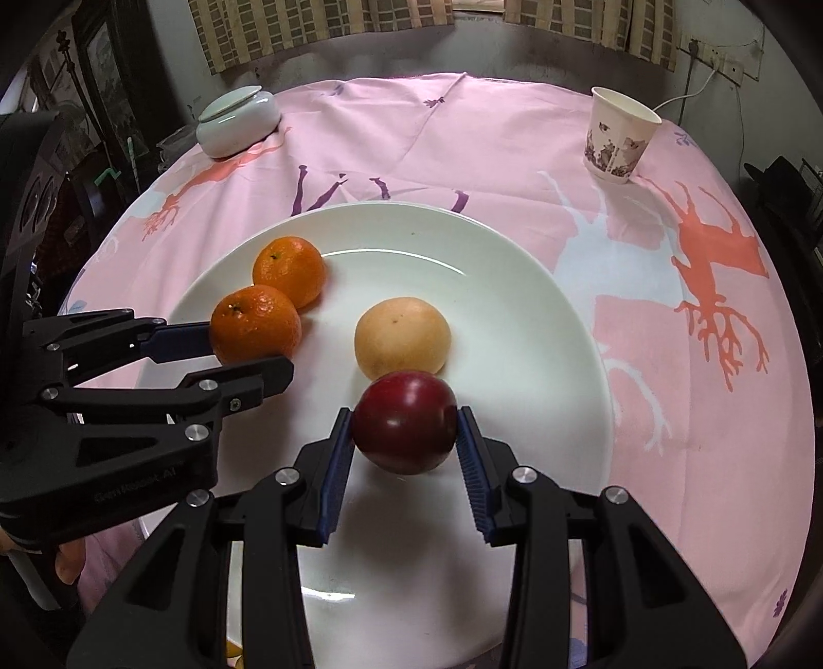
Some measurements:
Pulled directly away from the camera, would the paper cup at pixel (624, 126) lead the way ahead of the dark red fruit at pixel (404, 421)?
yes

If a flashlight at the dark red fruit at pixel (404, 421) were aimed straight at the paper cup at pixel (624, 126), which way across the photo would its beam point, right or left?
right

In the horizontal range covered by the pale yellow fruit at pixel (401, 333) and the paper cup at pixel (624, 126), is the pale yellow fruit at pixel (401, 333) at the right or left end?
left

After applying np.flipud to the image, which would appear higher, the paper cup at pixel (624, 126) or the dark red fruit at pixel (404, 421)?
the dark red fruit

